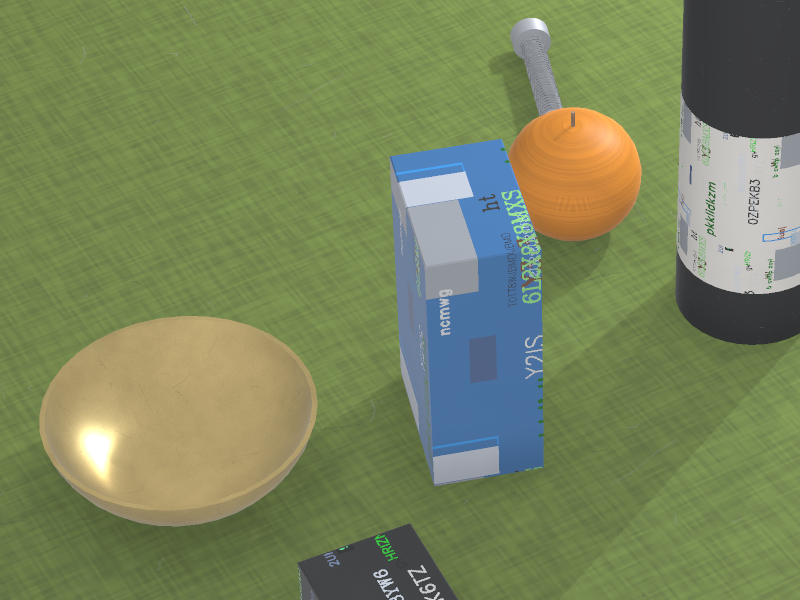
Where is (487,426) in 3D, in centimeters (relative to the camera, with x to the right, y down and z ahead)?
(4.8, 7.0, 168.6)

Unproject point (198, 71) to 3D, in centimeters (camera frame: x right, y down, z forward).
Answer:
(-13.2, -14.9, 199.9)

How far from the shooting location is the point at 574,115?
181.6cm

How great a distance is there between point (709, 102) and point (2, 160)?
495 millimetres

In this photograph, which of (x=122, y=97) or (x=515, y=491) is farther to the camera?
(x=122, y=97)

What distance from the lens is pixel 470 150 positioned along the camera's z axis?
5.475ft

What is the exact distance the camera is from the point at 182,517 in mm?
1647

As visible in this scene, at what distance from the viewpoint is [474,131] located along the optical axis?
1.941m

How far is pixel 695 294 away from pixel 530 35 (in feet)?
0.902

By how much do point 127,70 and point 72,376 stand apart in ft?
1.101

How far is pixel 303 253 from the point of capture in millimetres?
1861

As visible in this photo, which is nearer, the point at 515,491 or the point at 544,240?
the point at 515,491

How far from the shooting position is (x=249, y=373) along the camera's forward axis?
1.748 m

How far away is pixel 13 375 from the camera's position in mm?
1790

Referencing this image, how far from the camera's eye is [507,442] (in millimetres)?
1697

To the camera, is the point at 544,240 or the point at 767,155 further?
the point at 544,240

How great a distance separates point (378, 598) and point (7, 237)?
415 millimetres
